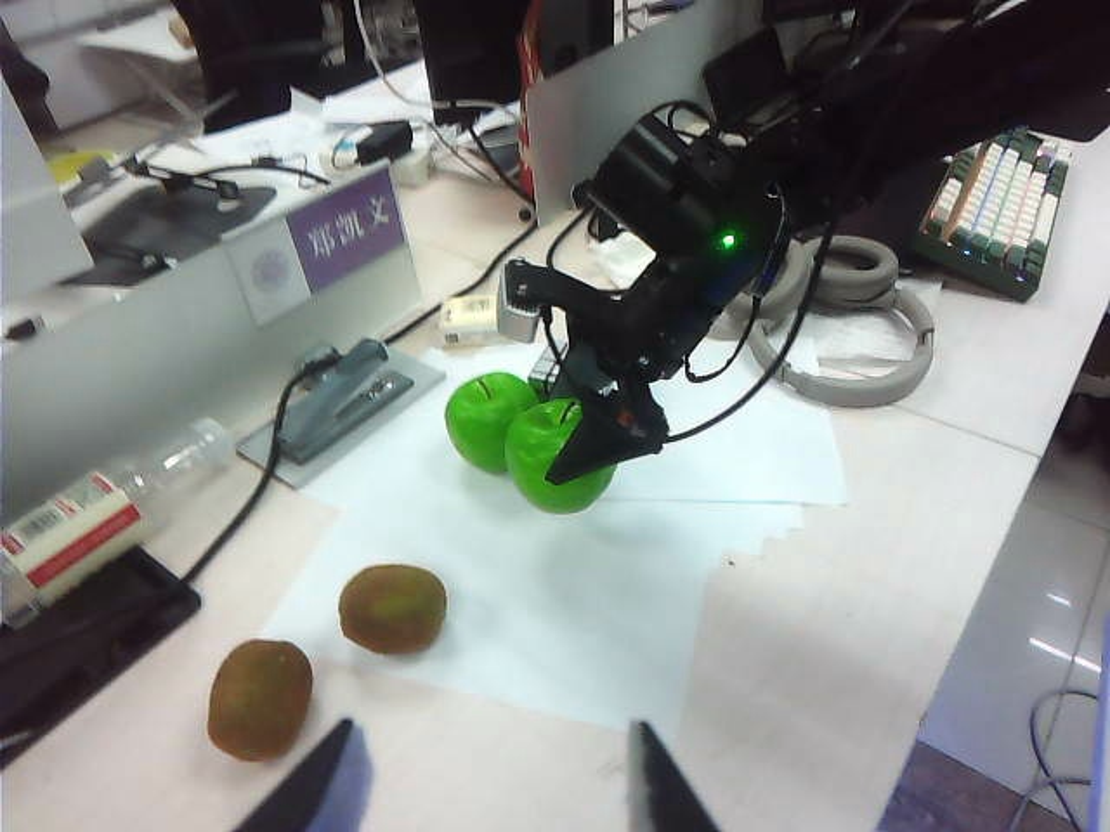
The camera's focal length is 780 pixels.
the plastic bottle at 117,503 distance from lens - 59 centimetres
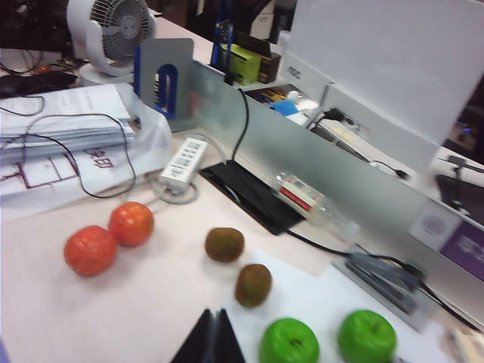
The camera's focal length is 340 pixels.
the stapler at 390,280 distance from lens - 60 centimetres
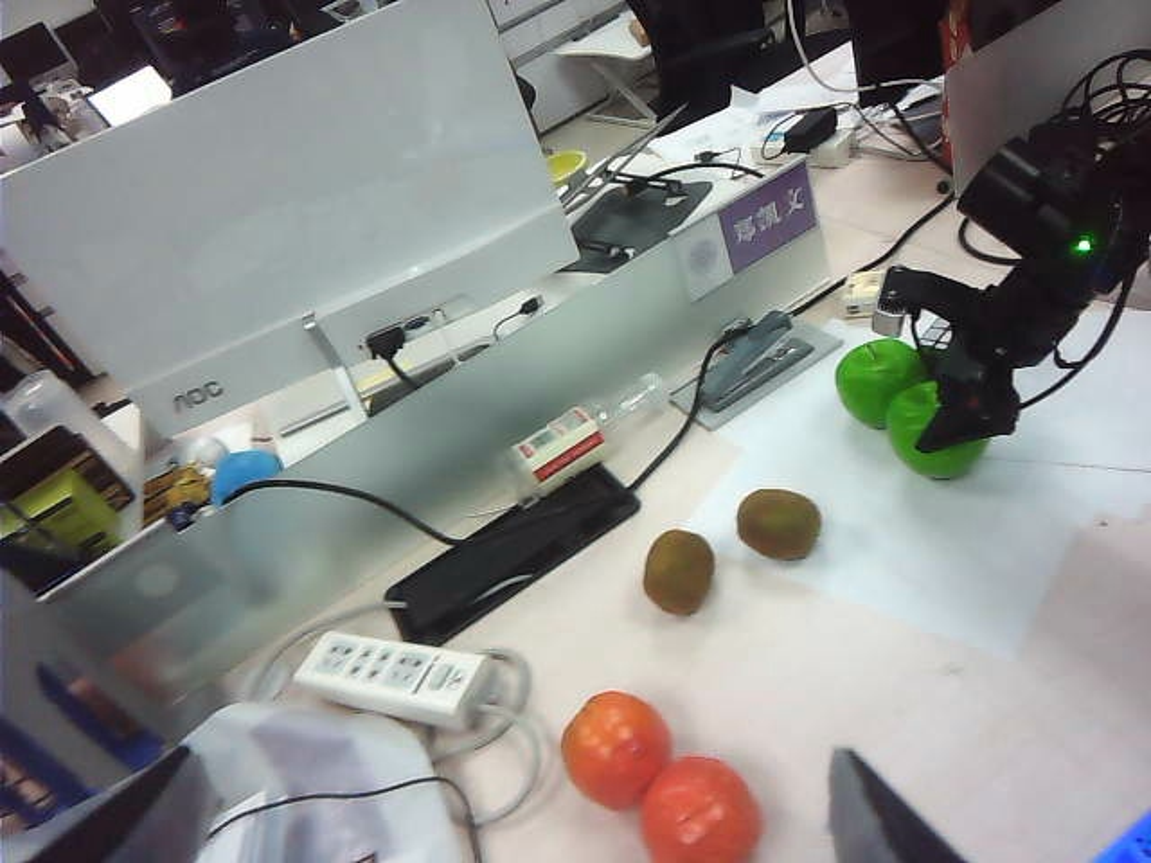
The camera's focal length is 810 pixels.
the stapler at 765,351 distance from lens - 88 centimetres
